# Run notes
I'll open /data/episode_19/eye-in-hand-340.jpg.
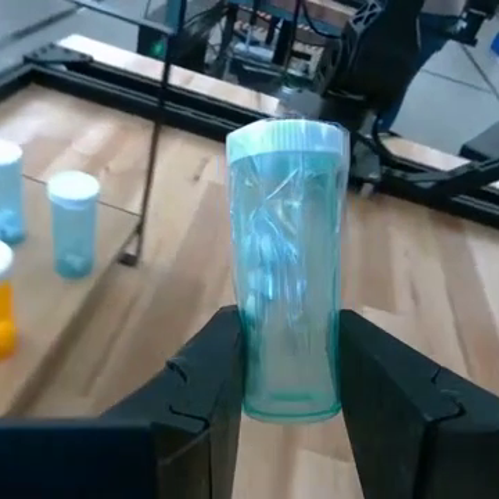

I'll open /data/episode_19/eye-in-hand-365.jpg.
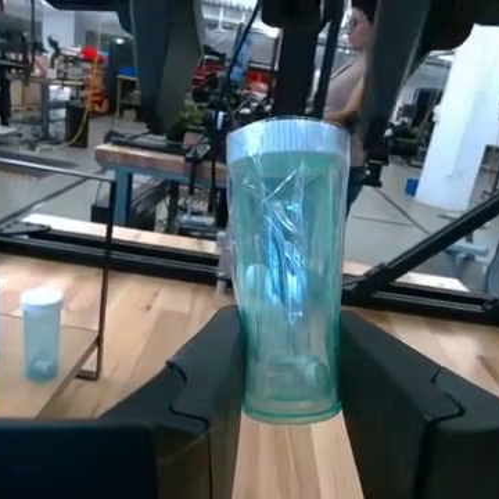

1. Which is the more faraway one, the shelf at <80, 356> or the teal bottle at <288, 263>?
The more distant is the shelf.
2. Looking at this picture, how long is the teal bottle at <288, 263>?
Maybe 6.4 centimetres.
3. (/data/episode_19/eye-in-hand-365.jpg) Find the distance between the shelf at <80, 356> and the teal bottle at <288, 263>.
Around 30.1 centimetres, point to point.
